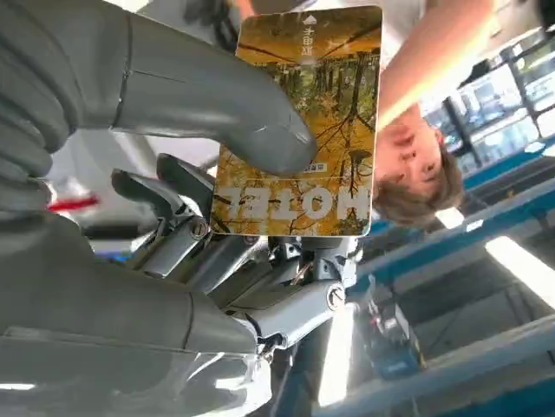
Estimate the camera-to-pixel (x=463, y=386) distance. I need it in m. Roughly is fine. It's 2.3 m away.
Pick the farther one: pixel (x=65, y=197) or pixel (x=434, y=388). I'd go with pixel (x=434, y=388).
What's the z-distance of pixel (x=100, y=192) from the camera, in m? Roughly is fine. I'd estimate 1.4 m.
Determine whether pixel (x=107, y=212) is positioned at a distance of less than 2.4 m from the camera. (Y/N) Y
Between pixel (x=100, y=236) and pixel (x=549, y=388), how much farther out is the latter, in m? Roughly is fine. By about 0.4 m.
